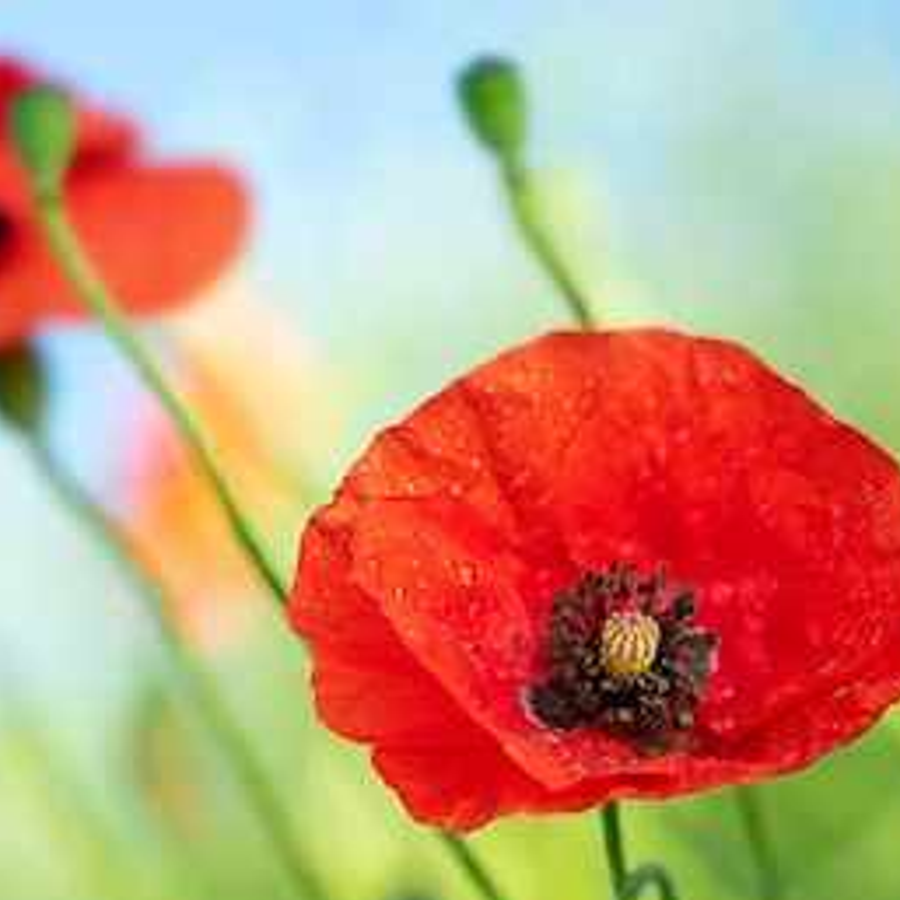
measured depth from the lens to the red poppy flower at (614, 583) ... 0.354 meters
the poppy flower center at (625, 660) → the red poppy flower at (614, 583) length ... 0.012 meters
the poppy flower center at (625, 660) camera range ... 0.344 meters
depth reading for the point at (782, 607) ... 0.350 meters
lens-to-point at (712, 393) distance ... 0.340 meters
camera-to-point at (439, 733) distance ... 0.329 meters
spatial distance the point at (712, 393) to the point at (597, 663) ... 0.027 meters
